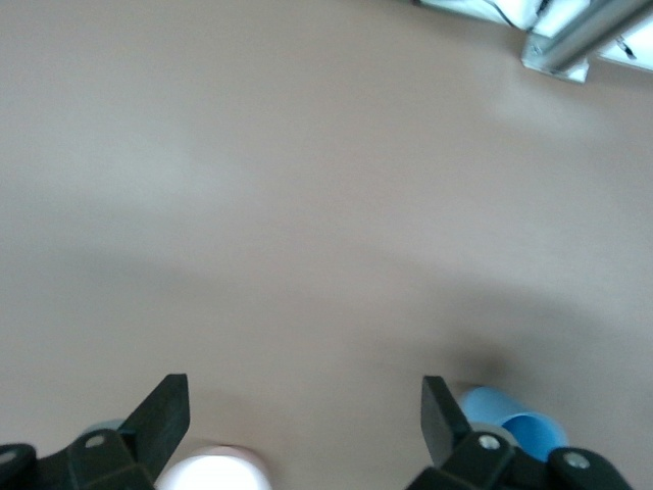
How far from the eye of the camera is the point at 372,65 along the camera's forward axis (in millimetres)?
483

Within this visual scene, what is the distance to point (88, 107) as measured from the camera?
0.486m

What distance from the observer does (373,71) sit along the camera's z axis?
48.4 centimetres

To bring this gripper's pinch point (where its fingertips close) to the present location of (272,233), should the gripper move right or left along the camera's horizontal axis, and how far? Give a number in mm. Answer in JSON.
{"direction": "left", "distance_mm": 60}

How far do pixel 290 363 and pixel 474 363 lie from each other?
0.234 meters

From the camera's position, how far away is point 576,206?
49.1cm

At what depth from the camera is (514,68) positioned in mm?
484

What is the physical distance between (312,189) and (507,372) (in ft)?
1.108

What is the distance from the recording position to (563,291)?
495mm

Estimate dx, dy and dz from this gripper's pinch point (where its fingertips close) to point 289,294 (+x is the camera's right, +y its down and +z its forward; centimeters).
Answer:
(-4.0, -0.6, 33.0)

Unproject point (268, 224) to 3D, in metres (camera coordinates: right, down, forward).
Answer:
(-0.075, -0.031, 0.491)

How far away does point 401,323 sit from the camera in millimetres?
497

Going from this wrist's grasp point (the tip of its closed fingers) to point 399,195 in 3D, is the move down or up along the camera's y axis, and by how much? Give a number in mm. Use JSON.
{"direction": "up", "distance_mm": 129}

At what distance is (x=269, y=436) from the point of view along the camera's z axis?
501 mm

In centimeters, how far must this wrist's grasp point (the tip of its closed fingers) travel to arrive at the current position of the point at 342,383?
35.3

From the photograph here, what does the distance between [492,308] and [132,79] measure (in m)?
0.532

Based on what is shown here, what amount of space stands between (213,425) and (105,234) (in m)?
0.277

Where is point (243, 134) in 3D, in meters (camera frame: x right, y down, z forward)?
(-0.107, -0.142, 0.487)

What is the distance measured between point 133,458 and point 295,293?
39.2cm

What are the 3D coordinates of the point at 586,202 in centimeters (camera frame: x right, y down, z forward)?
(32.1, -5.9, 49.1)

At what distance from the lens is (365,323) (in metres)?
0.496

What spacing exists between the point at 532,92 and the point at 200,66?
0.411 meters
